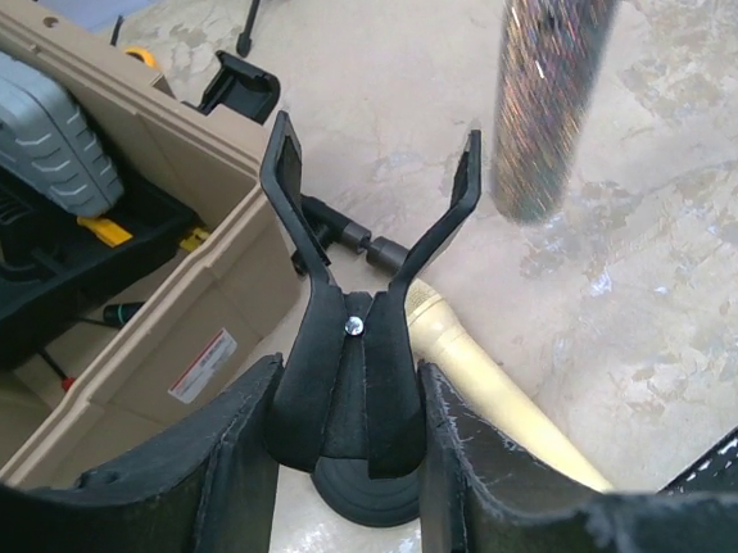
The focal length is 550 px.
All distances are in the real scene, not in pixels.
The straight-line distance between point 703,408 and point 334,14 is 20.6 inches.
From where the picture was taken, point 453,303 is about 17.8 inches away.
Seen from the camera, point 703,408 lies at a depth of 15.7 inches.
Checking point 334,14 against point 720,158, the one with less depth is point 720,158.
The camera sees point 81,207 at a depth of 17.7 inches.
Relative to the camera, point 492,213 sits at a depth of 19.0 inches.
